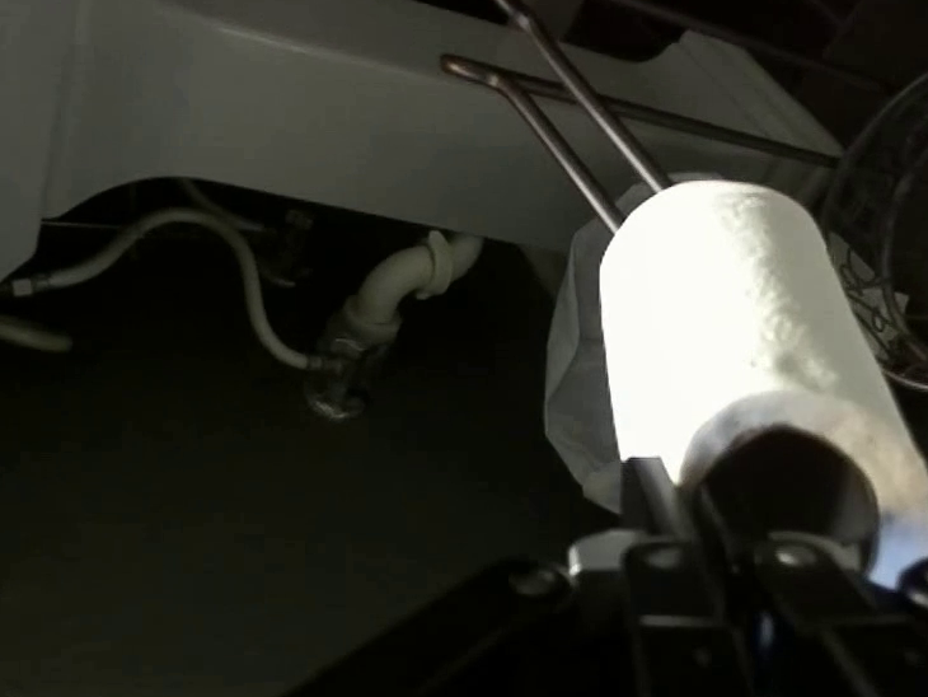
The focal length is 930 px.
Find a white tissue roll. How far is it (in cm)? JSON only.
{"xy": [737, 351], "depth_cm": 16.3}
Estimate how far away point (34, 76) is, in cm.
58.8
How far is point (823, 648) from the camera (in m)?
0.105
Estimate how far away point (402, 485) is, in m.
0.823
